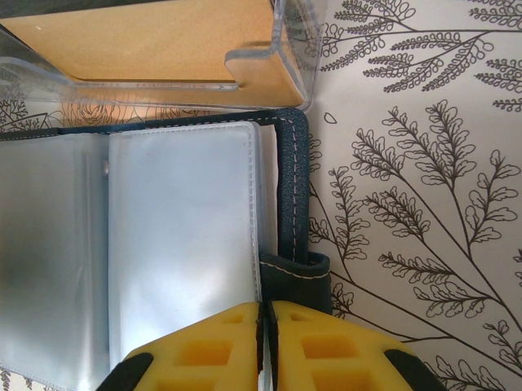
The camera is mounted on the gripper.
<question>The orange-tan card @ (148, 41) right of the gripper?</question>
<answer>no</answer>
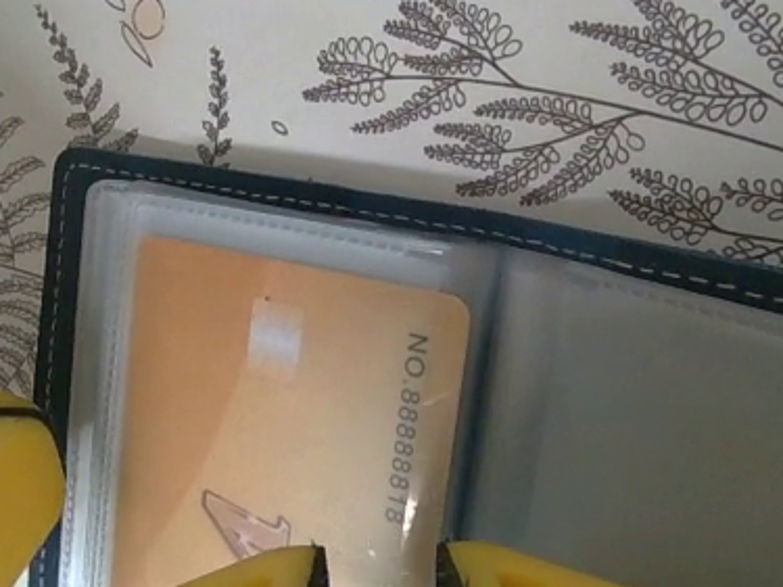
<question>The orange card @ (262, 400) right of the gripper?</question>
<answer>no</answer>
